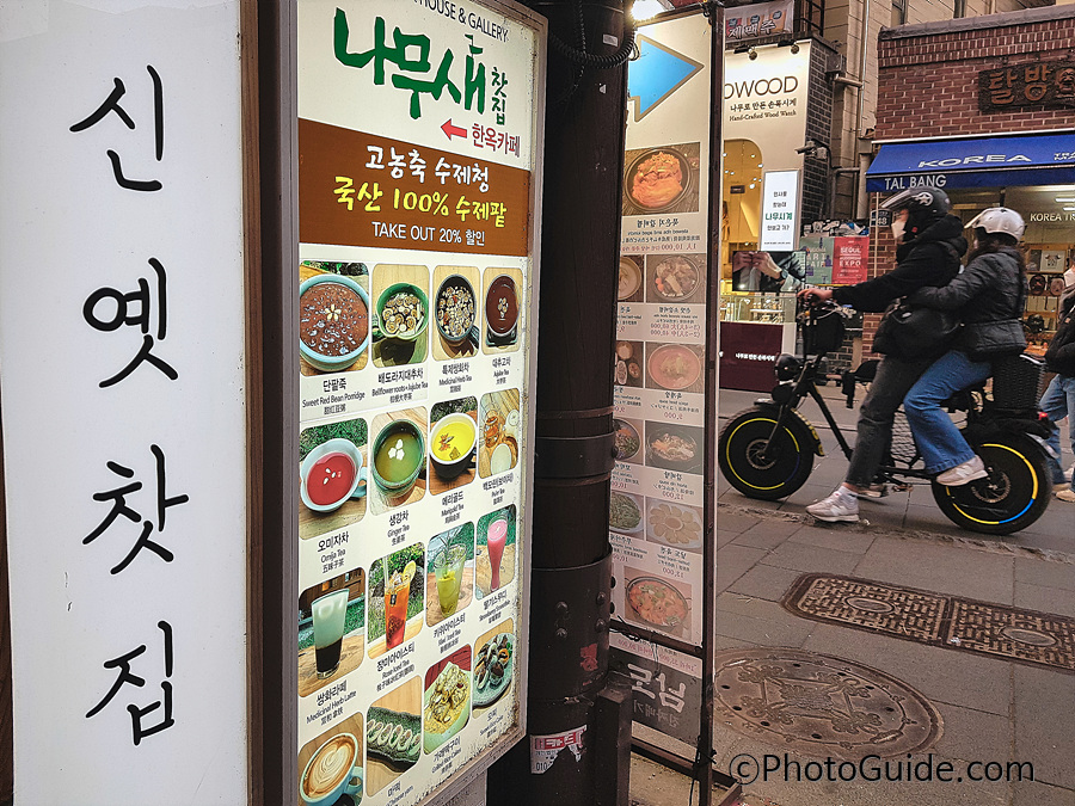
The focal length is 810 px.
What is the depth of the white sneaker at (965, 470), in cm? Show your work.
Edge pixels: (937, 482), (981, 459)
True size parallel to the image plane ≈ 25.2 cm
Size in the image = √((981 - 937)² + (482 - 459)²) = 50 px
Depth = focal length · true size / size in the image = 810 · 25.2 / 50 = 408.2 cm
